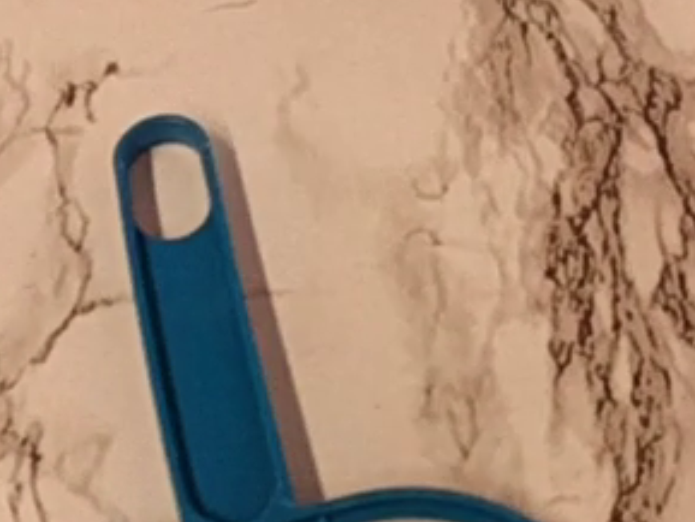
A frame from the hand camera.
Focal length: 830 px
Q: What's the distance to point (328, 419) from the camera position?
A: Approximately 5.3 inches.
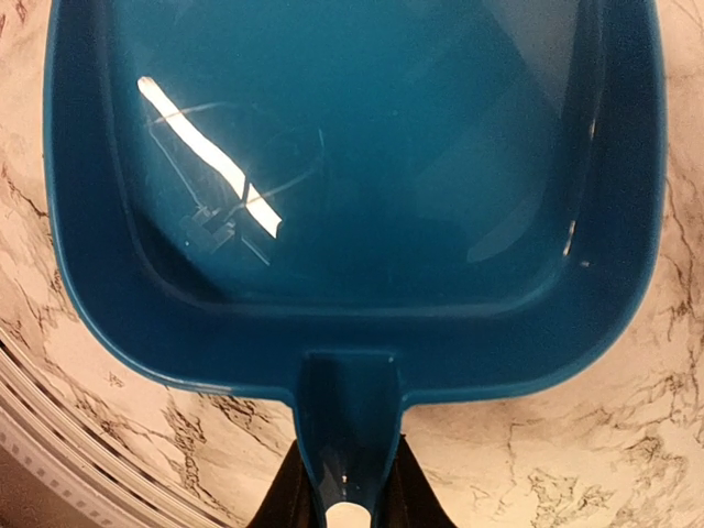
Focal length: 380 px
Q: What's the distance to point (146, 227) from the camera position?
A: Approximately 3.1 inches.
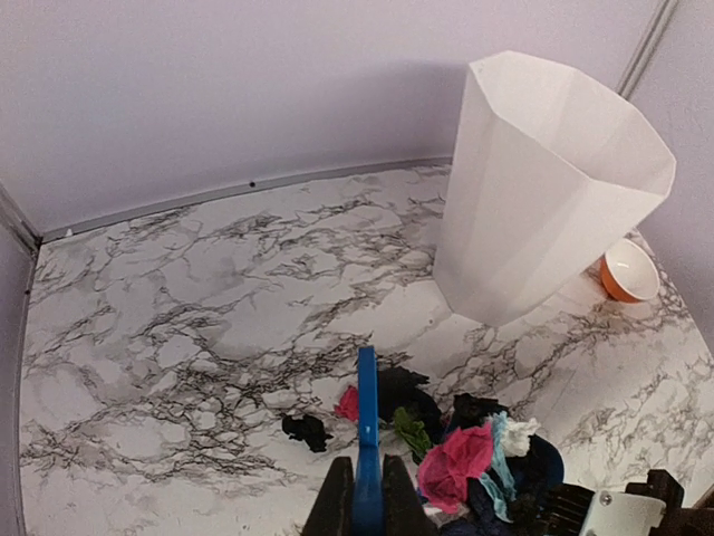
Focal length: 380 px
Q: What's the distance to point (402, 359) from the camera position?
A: Approximately 17.7 inches.
